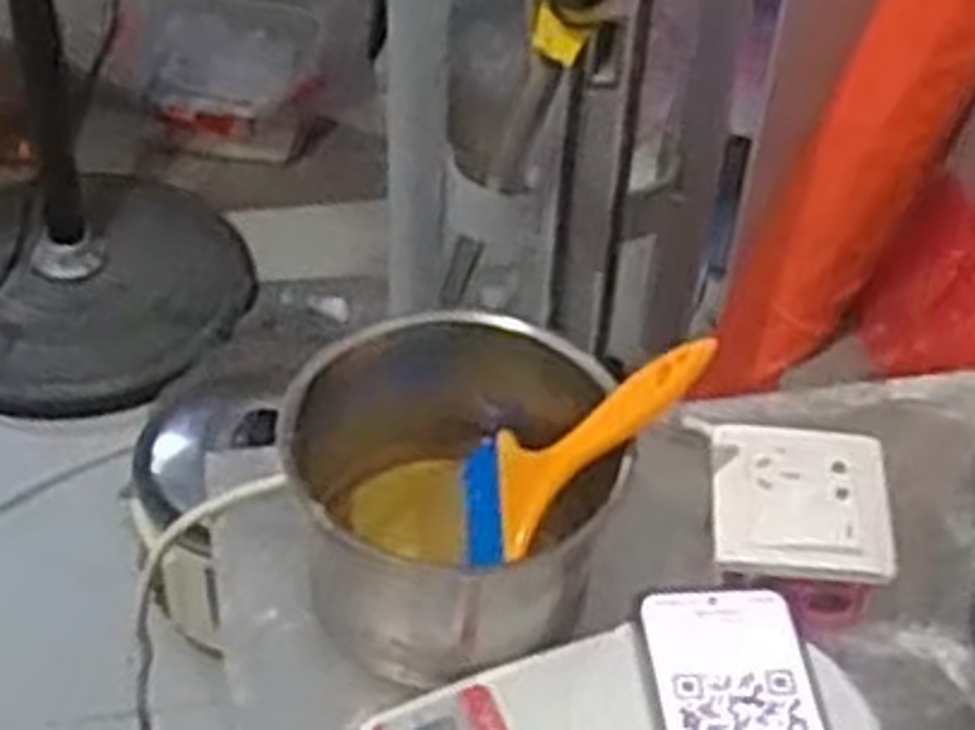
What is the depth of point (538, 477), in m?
0.692
